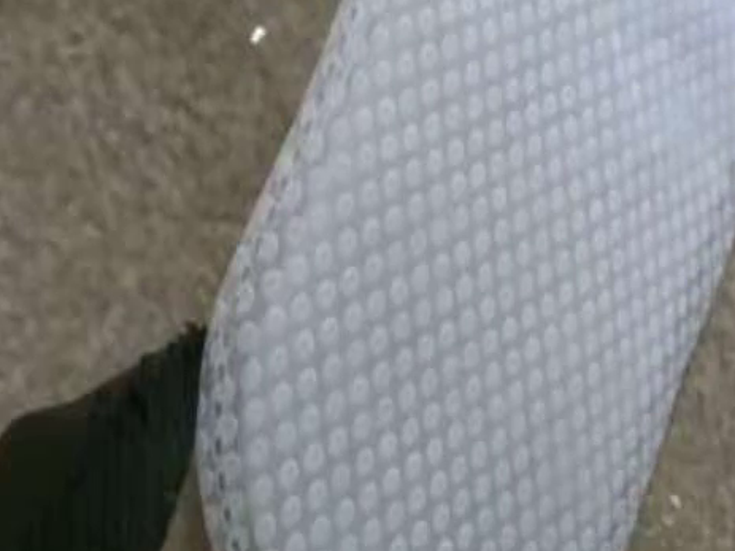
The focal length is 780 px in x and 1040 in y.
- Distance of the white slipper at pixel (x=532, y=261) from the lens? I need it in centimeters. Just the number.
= 13.2
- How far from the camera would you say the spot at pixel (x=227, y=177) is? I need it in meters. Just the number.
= 0.128
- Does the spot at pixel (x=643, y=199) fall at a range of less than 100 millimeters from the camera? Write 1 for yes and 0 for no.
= 0
